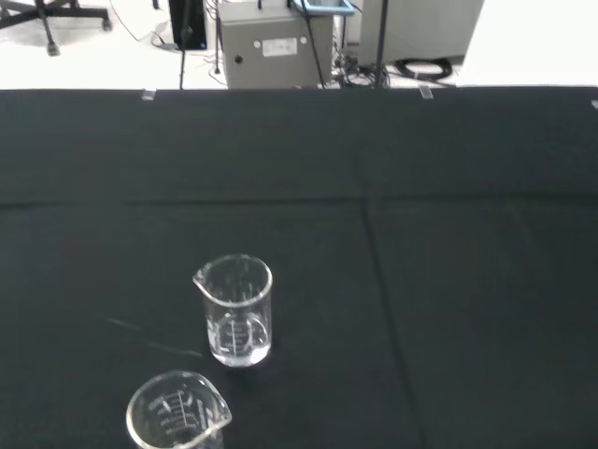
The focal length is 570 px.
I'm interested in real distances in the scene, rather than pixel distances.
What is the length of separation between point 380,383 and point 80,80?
7.731 ft

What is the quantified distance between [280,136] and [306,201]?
179 mm

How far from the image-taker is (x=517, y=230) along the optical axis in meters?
0.754

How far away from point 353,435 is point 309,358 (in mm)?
92

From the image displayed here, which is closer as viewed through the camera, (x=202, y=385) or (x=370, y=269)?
(x=202, y=385)

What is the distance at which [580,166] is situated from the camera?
0.870m

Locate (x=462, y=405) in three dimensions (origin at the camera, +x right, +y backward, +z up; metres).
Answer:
(0.155, -0.551, -0.173)

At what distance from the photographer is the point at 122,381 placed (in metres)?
0.564

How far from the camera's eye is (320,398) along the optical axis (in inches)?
21.77

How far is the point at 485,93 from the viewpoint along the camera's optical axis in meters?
1.052

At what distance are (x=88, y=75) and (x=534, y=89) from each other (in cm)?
208.2

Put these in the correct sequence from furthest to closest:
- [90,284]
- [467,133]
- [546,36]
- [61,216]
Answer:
[546,36]
[467,133]
[61,216]
[90,284]

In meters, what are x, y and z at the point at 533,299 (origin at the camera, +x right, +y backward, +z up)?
(0.266, -0.659, -0.085)

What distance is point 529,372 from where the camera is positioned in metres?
0.581

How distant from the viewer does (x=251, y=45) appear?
7.076 ft

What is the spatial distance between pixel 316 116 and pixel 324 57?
1378 mm

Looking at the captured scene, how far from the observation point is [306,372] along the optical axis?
0.574 meters

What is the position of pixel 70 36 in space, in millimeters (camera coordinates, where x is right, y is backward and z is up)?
(-1161, -2901, 955)

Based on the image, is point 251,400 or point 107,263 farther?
point 107,263

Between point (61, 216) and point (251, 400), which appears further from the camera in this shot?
point (61, 216)

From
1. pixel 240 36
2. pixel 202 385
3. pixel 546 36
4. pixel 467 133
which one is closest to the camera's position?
pixel 202 385

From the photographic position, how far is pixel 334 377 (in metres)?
0.571

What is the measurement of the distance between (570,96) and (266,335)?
2.566 ft
